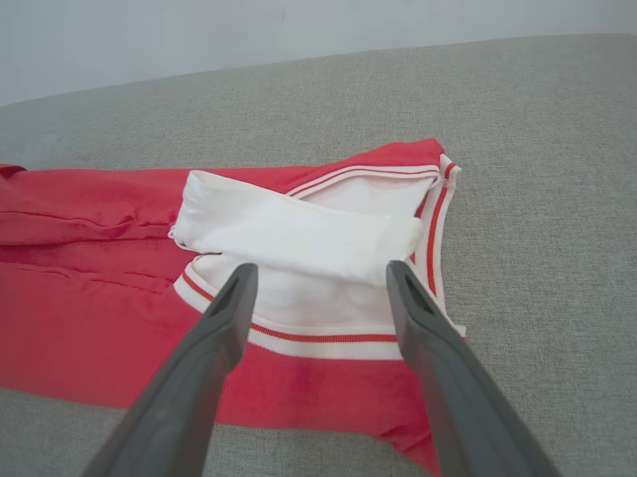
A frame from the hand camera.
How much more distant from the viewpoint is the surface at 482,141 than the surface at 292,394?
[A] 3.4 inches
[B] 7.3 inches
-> A
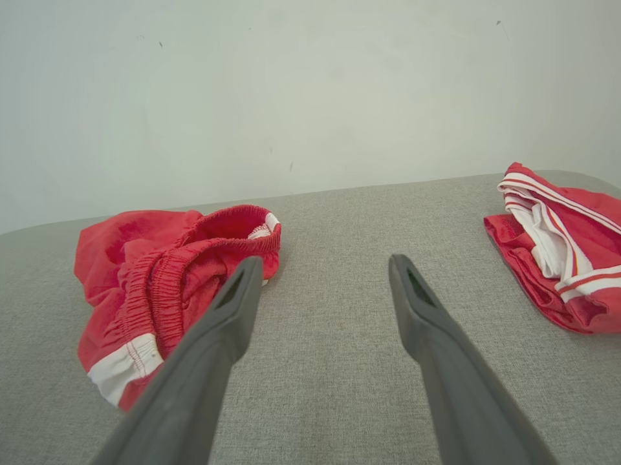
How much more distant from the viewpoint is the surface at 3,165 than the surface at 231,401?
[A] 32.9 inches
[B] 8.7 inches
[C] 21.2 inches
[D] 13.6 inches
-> C
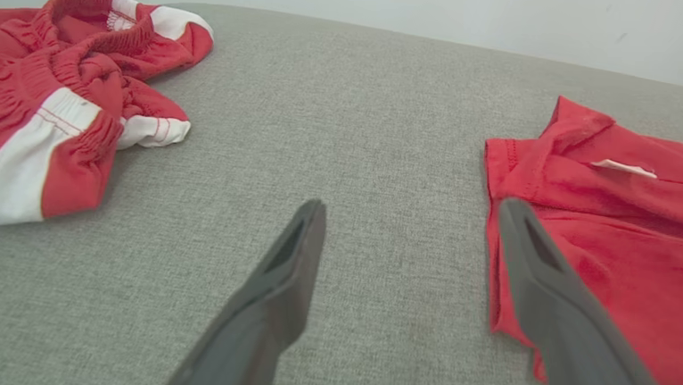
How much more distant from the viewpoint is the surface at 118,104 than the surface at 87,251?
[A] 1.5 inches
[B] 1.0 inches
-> A
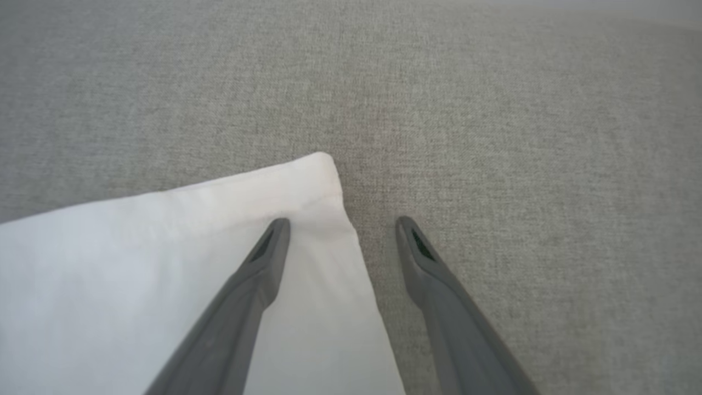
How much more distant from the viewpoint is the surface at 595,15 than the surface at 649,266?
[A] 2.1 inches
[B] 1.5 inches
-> B
